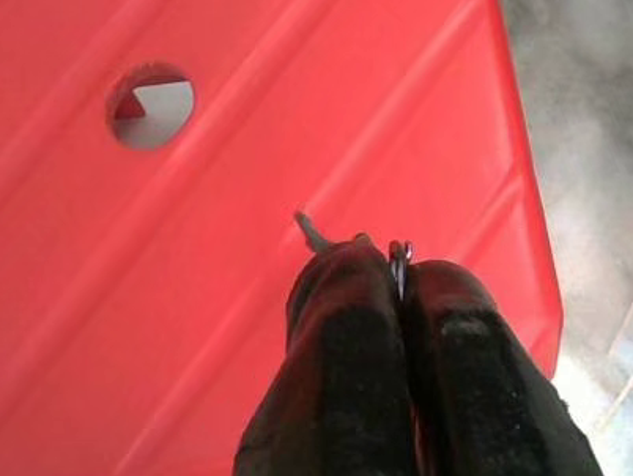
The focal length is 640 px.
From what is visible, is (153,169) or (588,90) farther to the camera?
(588,90)

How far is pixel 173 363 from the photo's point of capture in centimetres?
21.3

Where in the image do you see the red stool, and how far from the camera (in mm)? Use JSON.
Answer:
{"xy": [169, 191], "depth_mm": 221}

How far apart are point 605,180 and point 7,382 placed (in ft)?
2.023

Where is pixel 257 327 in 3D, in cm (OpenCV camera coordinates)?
(-2.0, 3.0, 21.2)

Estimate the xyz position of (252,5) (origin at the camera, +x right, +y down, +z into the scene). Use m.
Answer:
(-0.023, -0.083, 0.230)

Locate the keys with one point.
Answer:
(394, 252)

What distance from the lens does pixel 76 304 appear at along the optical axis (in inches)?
8.57

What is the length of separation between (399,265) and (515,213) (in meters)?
0.124

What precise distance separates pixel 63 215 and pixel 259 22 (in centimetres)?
9.6

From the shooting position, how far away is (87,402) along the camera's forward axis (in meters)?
0.213

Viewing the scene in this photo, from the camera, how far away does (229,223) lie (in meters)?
0.218

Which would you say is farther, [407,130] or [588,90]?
[588,90]

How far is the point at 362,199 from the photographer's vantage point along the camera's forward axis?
0.216 metres

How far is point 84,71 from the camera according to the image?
23.0cm

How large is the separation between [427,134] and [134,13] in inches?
4.48

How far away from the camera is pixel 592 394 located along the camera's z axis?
63.2 centimetres

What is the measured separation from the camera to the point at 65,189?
22.4cm
